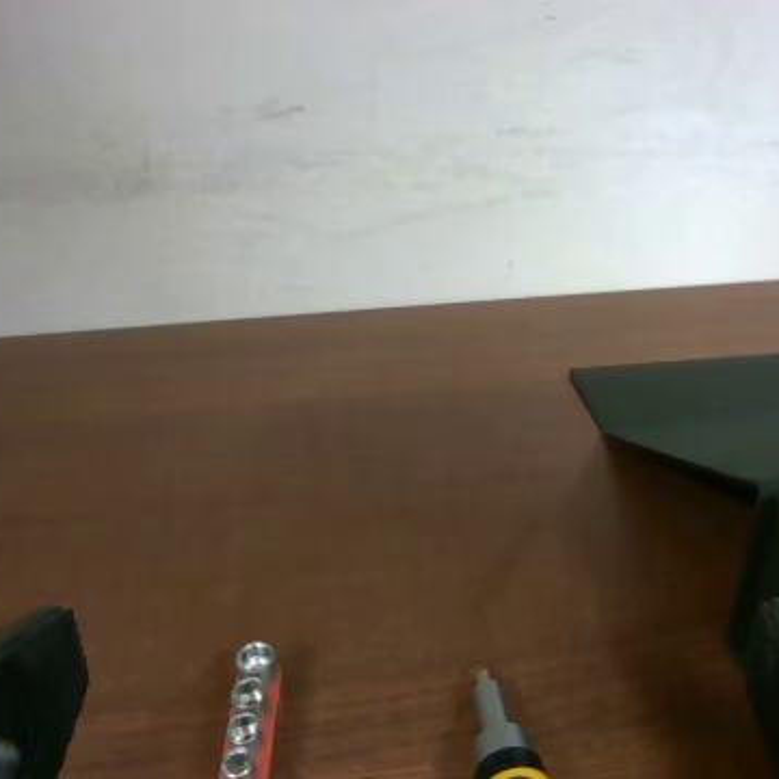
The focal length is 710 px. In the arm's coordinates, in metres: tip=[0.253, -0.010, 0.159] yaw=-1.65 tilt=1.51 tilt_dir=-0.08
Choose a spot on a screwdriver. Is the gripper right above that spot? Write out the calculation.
Screwdriver: pixel (496, 743)
Where the gripper would land: below the image
Offset right in the image ≈ 0.022 m
Offset up in the image ≈ 0.085 m
Image right, in the arm's axes = (cos(yaw), sin(yaw)) = (cos(-1.65), sin(-1.65)) = (-0.079, -0.997)
Image up, in the arm's axes = (-sin(yaw), cos(yaw)) = (0.997, -0.079)
Move = offset right * image right + offset up * image up = 0.022 * (-0.079, -0.997) + 0.085 * (0.997, -0.079) = (0.083, -0.029) m
New position = tip + move = (0.253, -0.010) + (0.083, -0.029) = (0.336, -0.039) m
Length of the move = sqrt(0.083^2 + (-0.029)^2) = 0.088 m
Lined up (within 0.02 m)? 0.088 >= 0.02, so no
